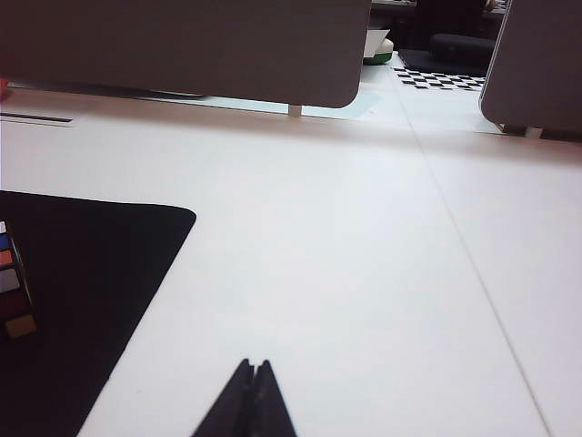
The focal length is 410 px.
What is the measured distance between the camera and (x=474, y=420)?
0.25m

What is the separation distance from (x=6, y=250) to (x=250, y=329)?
162 mm

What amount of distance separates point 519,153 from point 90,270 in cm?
61.4

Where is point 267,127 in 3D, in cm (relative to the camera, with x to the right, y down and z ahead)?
(-4.5, -14.3, 65.7)

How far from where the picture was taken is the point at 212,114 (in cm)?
68.8

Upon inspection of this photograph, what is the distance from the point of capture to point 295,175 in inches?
20.32

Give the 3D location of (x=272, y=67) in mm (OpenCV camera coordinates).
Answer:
(-38, -238, 660)

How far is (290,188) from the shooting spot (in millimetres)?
487

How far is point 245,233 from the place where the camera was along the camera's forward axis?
400 millimetres

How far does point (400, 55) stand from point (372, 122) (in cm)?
65.6

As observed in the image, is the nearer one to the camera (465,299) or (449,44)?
(465,299)

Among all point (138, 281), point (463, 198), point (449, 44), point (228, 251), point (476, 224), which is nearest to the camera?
point (138, 281)

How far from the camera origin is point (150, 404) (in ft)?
0.80

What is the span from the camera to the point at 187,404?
0.24 metres

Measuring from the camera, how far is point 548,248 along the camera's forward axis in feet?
1.37

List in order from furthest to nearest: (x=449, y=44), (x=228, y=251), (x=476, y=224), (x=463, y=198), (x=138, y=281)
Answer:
(x=449, y=44), (x=463, y=198), (x=476, y=224), (x=228, y=251), (x=138, y=281)

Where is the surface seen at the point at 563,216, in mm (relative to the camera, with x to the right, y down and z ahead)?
(307, -1, 478)

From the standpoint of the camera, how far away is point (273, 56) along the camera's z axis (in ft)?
2.13

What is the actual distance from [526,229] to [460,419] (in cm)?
27.0

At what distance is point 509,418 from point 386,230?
0.676 ft

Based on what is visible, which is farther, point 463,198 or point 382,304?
point 463,198

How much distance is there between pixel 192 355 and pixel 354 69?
20.58 inches

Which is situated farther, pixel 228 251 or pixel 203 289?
pixel 228 251
